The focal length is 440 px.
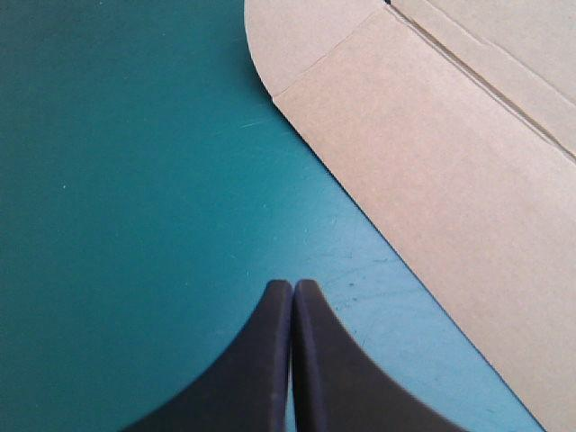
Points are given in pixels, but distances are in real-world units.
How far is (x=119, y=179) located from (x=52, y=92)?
104 mm

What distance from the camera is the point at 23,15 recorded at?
37.6 cm

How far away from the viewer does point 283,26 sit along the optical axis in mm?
308

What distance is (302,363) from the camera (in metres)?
0.09

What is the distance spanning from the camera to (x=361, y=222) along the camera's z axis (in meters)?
0.25

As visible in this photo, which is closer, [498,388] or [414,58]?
[498,388]

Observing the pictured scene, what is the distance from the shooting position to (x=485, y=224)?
0.778 ft

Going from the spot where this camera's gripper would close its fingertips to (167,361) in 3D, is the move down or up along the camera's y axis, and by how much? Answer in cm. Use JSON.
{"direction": "down", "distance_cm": 5.1}

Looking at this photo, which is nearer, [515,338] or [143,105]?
[515,338]

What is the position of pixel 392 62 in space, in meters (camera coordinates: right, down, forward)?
(0.070, -0.088, 0.296)

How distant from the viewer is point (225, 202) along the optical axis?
10.40 inches

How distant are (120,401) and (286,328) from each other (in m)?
0.17

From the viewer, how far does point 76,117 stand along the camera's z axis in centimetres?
31.5

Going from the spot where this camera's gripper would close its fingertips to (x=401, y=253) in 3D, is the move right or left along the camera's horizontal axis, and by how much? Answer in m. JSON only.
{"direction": "right", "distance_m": 0.059}

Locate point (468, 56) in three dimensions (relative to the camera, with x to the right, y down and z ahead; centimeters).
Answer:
(11.9, -9.1, 29.4)

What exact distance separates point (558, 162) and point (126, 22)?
0.32 m

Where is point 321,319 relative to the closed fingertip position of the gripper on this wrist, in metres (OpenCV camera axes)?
(0.006, -0.005, -0.027)

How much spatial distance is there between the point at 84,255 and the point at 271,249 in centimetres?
11.0

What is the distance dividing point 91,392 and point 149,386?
1.17 inches

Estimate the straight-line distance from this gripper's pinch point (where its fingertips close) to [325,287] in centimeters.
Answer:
11.2

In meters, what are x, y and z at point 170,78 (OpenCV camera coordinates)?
(-0.083, -0.083, 0.319)

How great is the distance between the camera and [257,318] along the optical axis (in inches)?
3.77

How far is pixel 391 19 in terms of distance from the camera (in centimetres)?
31.7

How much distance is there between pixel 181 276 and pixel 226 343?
4.5 centimetres
